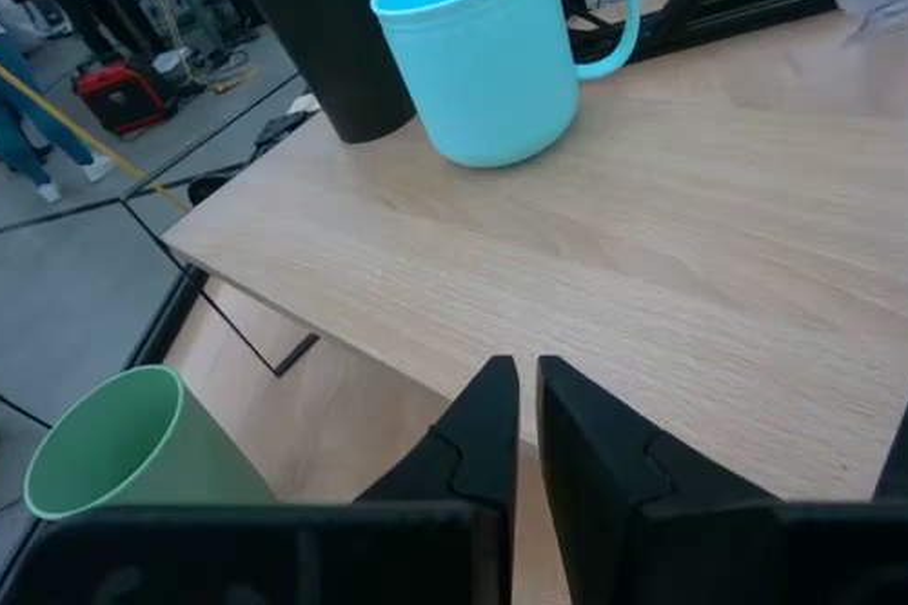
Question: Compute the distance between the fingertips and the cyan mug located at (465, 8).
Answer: ~18.8 cm

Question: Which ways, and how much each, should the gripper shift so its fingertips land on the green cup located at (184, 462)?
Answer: left 15.4 cm, then down 12.6 cm, then forward 14.6 cm

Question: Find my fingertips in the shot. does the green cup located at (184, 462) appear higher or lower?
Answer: lower

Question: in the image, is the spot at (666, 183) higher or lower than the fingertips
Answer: higher

